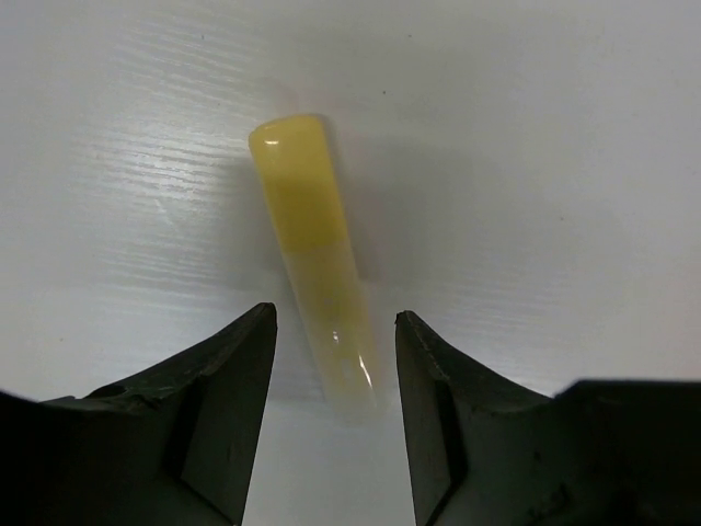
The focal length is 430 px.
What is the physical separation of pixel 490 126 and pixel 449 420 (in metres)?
0.122

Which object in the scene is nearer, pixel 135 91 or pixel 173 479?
pixel 173 479

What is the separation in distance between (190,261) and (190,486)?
0.322 ft

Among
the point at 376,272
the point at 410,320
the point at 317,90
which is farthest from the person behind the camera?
the point at 376,272

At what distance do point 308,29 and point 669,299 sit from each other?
0.609ft

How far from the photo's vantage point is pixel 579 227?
172mm

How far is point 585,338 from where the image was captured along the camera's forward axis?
0.188m

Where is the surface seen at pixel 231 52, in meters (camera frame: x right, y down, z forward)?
(-0.039, -0.070, 0.139)

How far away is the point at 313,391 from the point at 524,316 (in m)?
0.094

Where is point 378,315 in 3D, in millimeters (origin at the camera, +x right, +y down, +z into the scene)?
(11, 19, 173)

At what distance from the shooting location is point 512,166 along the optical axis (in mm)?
161

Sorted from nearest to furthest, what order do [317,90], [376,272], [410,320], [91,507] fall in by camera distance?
[91,507] < [410,320] < [317,90] < [376,272]

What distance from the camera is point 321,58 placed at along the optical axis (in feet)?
0.467

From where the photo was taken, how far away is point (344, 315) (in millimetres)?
165

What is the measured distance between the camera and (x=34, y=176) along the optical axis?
0.468ft

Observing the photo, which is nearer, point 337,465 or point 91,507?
point 91,507

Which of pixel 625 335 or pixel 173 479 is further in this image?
pixel 625 335

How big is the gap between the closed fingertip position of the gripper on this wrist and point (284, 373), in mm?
43

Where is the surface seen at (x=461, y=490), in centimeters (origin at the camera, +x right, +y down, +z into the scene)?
(1.7, 3.4, 6.6)

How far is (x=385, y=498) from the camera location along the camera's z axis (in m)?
0.202

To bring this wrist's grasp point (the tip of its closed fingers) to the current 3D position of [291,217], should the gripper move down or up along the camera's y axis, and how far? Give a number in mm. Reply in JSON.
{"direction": "up", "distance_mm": 34}

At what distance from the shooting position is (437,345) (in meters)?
0.104

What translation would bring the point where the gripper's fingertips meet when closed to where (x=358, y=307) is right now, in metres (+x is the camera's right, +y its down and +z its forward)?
(0.009, -0.001, 0.017)

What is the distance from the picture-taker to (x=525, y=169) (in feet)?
0.531

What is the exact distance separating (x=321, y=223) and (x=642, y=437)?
4.91 inches

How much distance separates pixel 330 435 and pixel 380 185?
0.109m

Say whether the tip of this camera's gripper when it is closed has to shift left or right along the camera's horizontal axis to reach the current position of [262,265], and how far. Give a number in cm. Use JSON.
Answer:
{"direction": "left", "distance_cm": 2.7}
